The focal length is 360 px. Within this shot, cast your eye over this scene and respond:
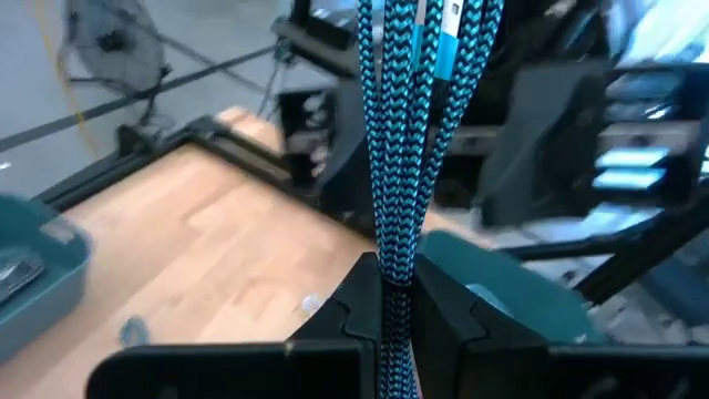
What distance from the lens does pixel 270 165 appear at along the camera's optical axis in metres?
0.691

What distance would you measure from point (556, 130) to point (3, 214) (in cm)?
53.3

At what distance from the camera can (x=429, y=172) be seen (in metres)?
0.086

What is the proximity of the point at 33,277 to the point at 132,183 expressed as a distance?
193mm

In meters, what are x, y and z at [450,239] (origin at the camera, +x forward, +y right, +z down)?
(0.548, 0.142, 0.056)

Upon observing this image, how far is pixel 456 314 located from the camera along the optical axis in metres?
0.068

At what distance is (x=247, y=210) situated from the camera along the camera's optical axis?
0.593 metres

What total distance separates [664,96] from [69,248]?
0.514m

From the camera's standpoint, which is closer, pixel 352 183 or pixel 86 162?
pixel 352 183

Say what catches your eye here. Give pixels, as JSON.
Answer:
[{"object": "blue braided USB cable", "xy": [409, 123]}]

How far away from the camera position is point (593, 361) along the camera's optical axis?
3.5 centimetres

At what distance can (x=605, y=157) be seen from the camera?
14.4cm

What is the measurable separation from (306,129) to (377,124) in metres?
0.116

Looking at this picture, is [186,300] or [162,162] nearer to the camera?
[186,300]

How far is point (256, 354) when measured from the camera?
0.115 ft

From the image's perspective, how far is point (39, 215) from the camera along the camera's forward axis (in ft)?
1.275

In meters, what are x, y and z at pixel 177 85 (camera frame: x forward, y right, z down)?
(2.245, -1.131, -0.738)

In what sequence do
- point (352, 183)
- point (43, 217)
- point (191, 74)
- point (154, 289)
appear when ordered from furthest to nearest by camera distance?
point (191, 74), point (154, 289), point (43, 217), point (352, 183)
